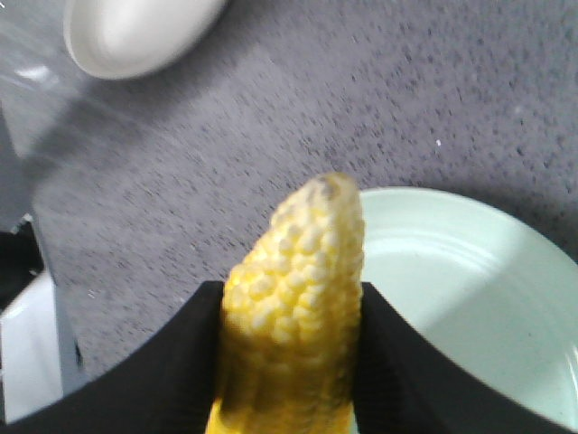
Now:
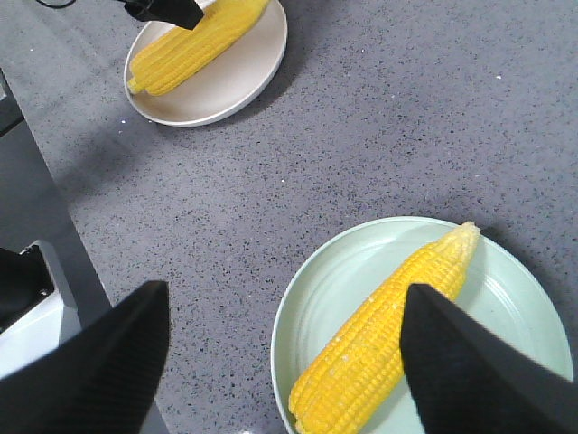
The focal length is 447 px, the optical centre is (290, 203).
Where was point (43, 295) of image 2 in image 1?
[32, 275]
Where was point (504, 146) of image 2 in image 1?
[564, 55]
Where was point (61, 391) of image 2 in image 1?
on the gripper
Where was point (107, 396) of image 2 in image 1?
on the gripper
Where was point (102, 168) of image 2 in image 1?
[56, 135]
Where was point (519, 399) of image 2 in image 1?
on the gripper
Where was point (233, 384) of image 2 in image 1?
hidden
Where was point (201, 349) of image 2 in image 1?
hidden
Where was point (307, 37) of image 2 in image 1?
out of view
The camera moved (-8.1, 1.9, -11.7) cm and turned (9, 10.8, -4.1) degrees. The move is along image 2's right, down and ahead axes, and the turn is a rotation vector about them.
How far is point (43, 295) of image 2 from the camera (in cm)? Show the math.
Match in image 1: (32, 275)
Lens distortion: small
With the camera's turn undone = (32, 275) rotated by (-9, -10.8, 4.1) degrees = (-118, 340)
Shift in x = -118 - 43 = -161 px
Pixels from centre = -118 - 290 = -408 px
Depth = (focal length * move right - pixels from centre * move ahead) / shift = (447 * (-8.1) - (-408) * (-11.7)) / (-161) = (-3620.7 - 4773.6) / (-161) = -8394.3 / (-161) = 52.1 cm
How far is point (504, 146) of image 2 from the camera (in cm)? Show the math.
Match in image 1: (564, 55)
Lens distortion: small
With the camera's turn undone = (564, 55) rotated by (-9, -10.8, 4.1) degrees = (458, 154)
Shift in x = 458 - 504 = -46 px
Pixels from centre = 458 - 290 = 168 px
Depth = (focal length * move right - pixels from centre * move ahead) / shift = (447 * (-8.1) - 168 * (-11.7)) / (-46) = (-3620.7 - (-1965.6)) / (-46) = -1655.1 / (-46) = 36.0 cm
